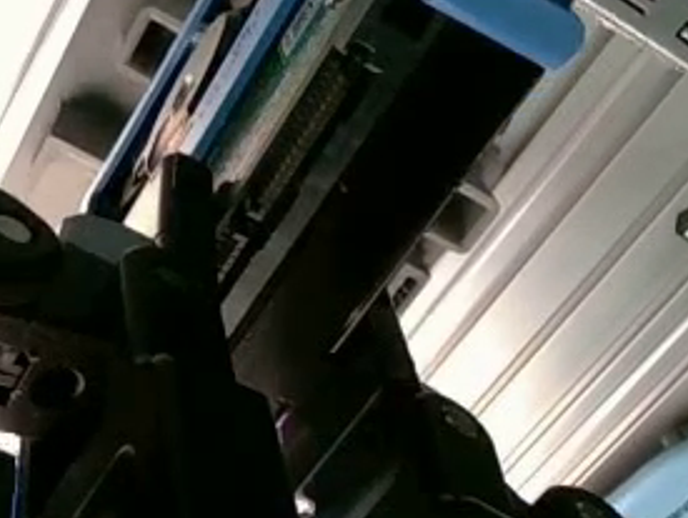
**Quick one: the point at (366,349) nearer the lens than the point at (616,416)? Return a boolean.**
true

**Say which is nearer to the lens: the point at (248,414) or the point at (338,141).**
the point at (248,414)

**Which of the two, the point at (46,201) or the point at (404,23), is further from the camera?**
the point at (46,201)

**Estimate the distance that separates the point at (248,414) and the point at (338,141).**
4.6 centimeters

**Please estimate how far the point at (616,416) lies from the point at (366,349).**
46.5 centimeters

